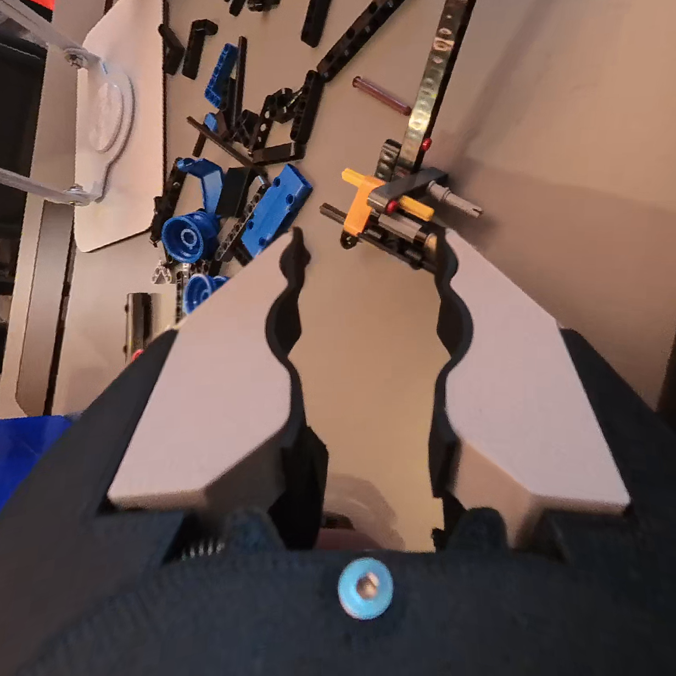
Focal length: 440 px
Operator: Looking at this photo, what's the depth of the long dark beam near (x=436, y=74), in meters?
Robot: 0.143 m
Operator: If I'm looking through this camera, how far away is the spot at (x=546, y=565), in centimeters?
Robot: 5.3 cm
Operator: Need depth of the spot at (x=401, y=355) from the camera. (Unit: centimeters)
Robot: 20.7 cm
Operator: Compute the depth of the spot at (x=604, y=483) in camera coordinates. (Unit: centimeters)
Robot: 6.4 cm
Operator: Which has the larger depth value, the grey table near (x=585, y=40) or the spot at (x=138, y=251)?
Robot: the spot at (x=138, y=251)
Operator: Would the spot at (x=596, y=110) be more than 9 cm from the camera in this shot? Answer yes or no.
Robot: yes
